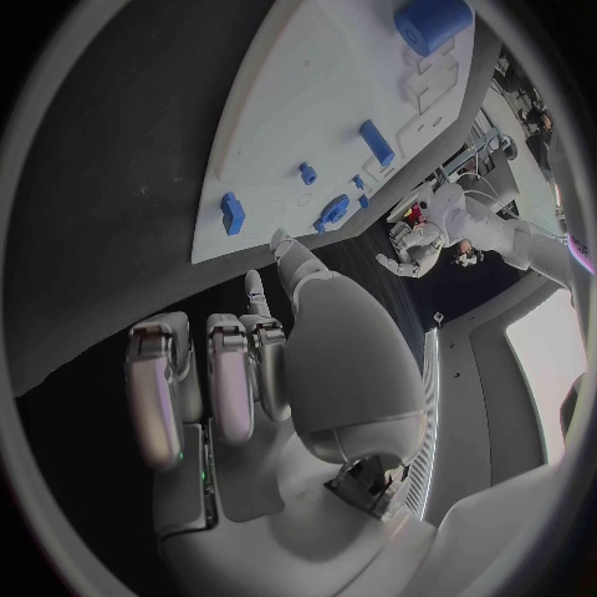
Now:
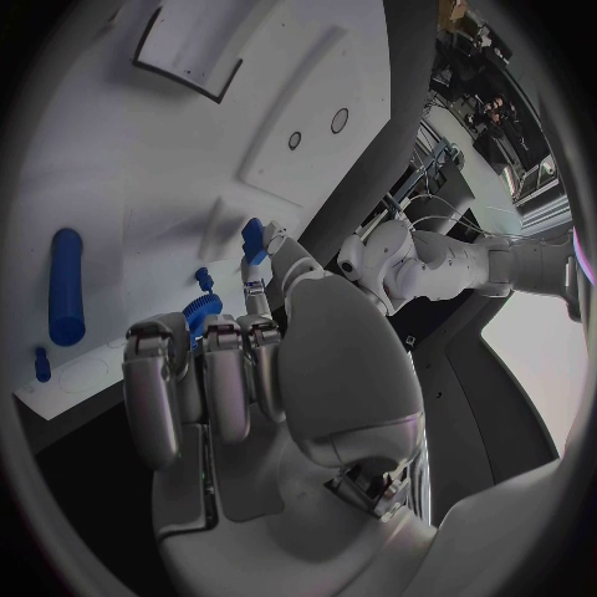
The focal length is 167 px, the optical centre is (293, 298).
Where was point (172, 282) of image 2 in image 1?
[346, 175]
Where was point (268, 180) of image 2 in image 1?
[403, 141]
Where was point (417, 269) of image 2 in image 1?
[466, 217]
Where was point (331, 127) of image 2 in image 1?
[431, 124]
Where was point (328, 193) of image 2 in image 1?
[414, 155]
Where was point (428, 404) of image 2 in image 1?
[446, 384]
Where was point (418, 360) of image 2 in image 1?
[443, 338]
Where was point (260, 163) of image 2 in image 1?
[405, 133]
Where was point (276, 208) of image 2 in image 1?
[396, 155]
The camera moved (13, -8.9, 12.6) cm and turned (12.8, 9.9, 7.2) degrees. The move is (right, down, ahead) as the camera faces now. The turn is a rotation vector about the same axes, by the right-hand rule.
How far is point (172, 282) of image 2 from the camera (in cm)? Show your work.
In image 1: (346, 175)
Lens distortion: too large to triangulate
Estimated depth ≈ 12.6 cm
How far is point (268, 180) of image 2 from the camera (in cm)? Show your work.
In image 1: (403, 141)
Lens distortion: too large to triangulate
Estimated depth ≈ 12.0 cm
